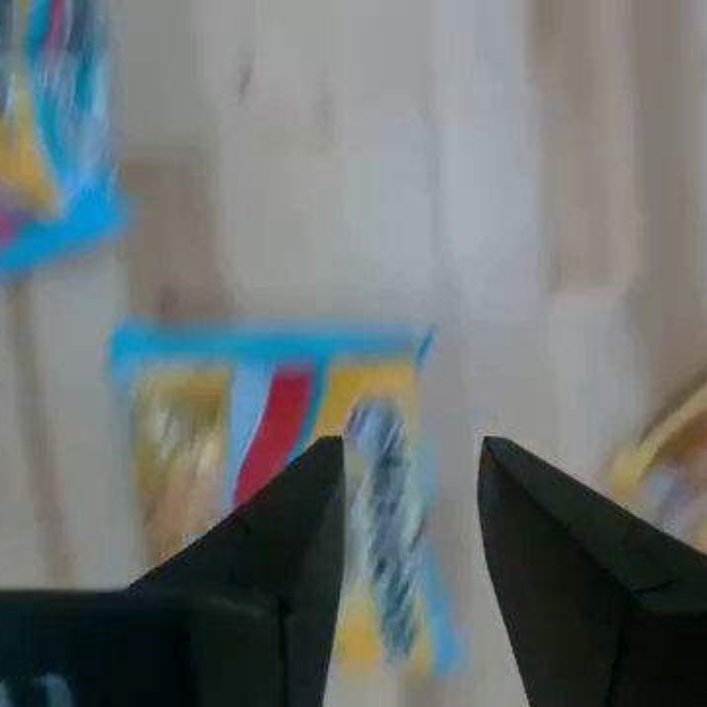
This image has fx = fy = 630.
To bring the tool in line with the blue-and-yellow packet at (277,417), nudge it left.
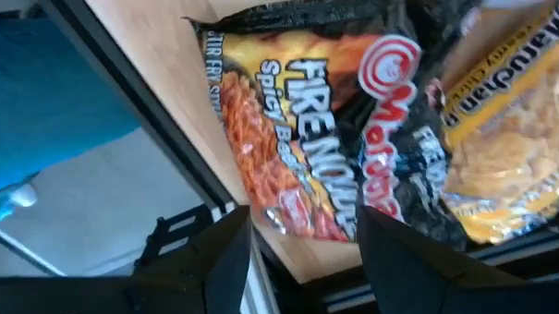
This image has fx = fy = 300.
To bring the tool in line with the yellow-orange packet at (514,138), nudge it right.
